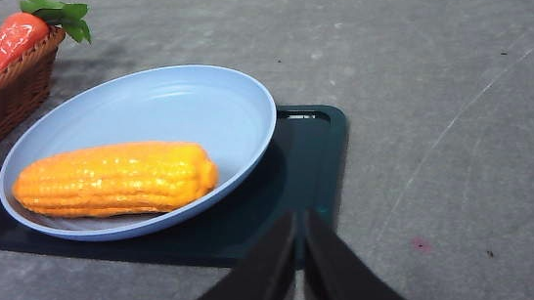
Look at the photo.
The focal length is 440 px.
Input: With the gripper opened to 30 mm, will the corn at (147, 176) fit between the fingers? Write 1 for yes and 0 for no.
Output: 0
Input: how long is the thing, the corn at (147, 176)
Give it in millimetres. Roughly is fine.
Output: 132 mm.
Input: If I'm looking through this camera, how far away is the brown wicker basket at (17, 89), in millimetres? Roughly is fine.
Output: 404 mm.
